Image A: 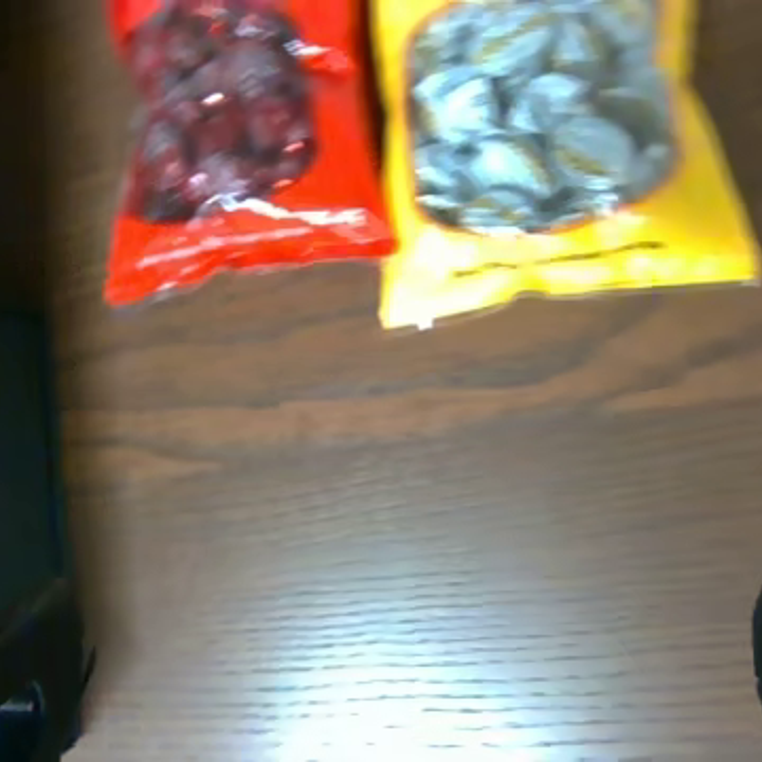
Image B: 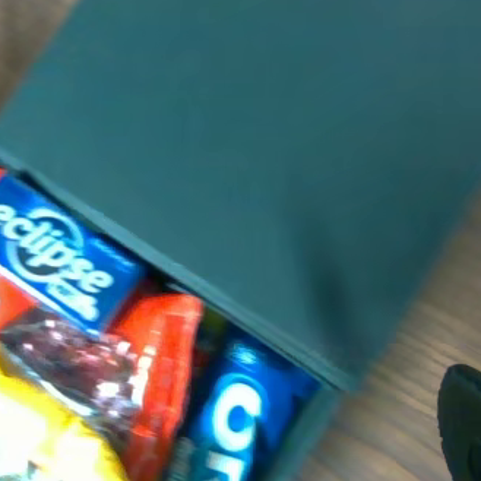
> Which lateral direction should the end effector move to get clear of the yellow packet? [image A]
left
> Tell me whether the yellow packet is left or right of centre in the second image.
left
